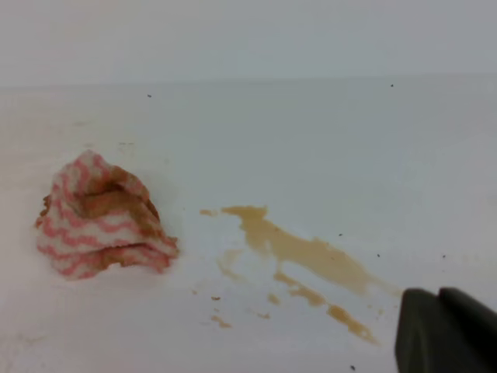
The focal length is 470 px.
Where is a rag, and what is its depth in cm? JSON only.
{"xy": [96, 217], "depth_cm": 36.3}
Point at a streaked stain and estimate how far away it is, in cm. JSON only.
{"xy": [304, 252], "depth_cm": 41.2}
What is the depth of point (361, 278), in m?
0.395
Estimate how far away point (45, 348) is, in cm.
31.9
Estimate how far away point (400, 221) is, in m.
0.459
